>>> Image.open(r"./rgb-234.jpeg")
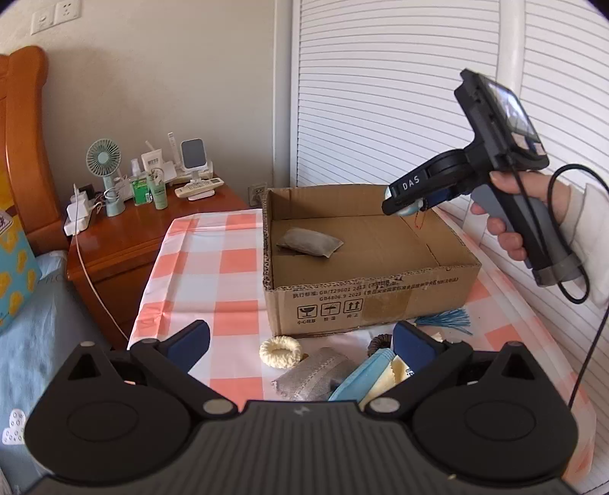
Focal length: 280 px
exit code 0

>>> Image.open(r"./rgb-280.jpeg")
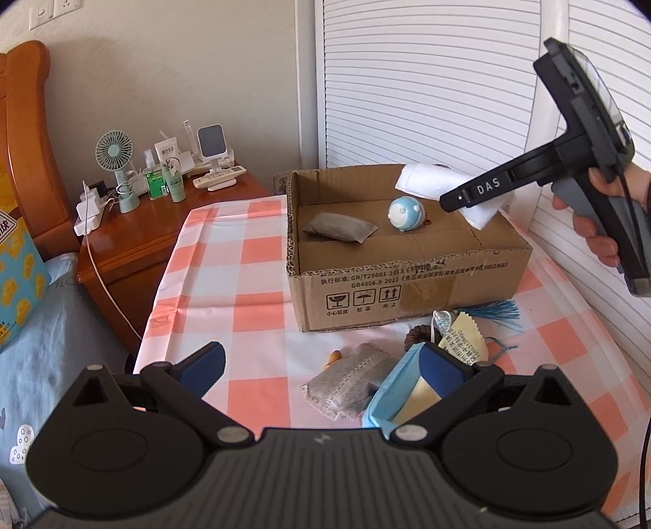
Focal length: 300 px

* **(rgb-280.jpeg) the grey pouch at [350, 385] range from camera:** 22.4 centimetres
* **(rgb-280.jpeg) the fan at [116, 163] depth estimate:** 58.1 centimetres
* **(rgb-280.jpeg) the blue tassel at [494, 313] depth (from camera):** 30.1 centimetres
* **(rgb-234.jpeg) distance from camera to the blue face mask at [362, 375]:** 22.9 centimetres
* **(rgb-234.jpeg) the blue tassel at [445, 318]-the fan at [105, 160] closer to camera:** the blue tassel
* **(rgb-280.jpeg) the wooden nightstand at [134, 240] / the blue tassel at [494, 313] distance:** 64.2 centimetres
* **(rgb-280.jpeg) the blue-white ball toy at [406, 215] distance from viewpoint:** 37.4 centimetres
